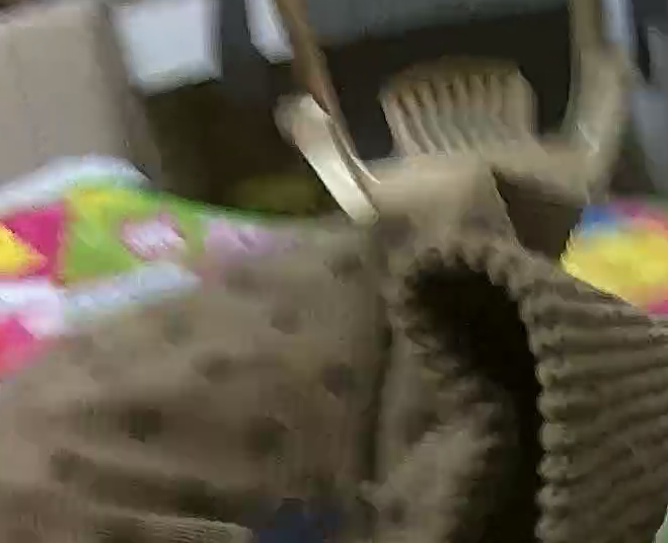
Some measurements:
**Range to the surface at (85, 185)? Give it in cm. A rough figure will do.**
~110 cm

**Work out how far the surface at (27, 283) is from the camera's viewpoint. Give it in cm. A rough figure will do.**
~88 cm

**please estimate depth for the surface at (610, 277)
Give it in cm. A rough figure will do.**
~41 cm

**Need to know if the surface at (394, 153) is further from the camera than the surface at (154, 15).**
no

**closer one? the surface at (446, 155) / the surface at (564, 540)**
the surface at (564, 540)

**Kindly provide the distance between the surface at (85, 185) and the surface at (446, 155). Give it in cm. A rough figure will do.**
~54 cm

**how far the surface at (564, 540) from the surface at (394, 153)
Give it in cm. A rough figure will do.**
~99 cm

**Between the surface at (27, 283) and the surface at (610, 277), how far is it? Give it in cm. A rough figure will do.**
~71 cm

